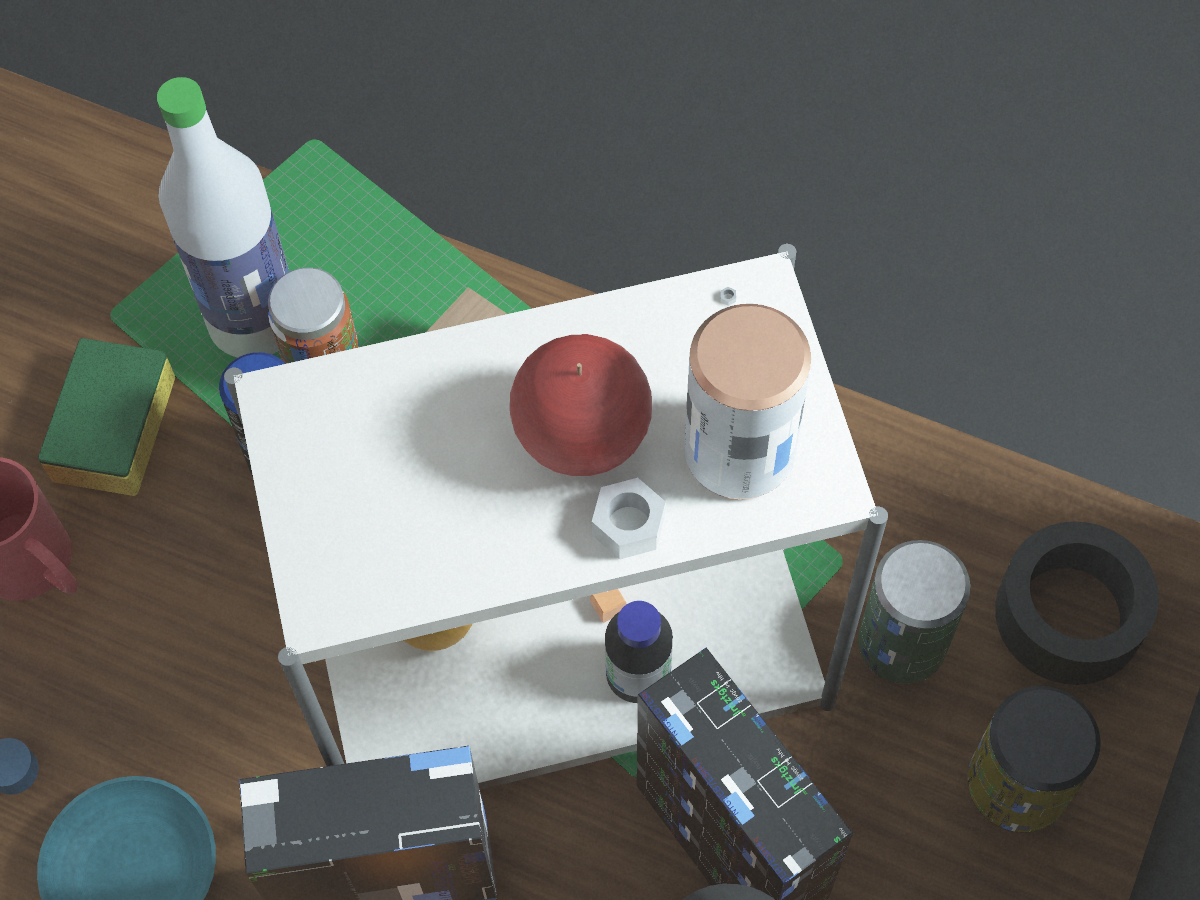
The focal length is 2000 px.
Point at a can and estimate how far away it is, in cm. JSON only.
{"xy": [745, 400], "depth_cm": 107.2}
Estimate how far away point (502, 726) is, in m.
1.454
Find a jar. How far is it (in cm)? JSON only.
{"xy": [310, 315], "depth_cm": 148.6}
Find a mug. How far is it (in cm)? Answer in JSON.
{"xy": [35, 543], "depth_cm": 144.9}
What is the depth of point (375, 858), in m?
1.239
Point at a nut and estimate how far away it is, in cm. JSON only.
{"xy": [622, 499], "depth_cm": 116.8}
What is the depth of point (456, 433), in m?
1.201
